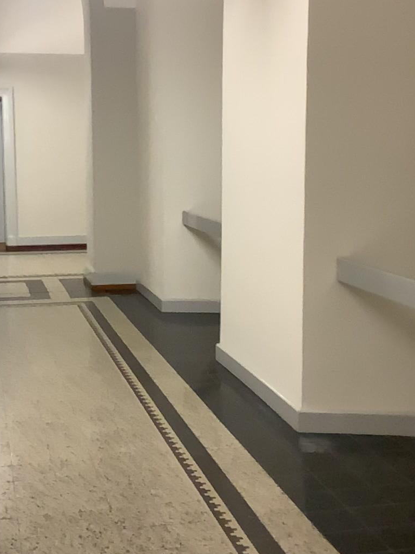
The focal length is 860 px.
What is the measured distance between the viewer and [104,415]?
16.2 feet

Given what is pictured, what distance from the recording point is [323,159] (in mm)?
4613

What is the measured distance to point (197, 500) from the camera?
3859mm

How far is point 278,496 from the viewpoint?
12.8 ft

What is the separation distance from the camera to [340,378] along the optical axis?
4.81 m

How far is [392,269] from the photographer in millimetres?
4598

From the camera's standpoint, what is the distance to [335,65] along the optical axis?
14.8ft
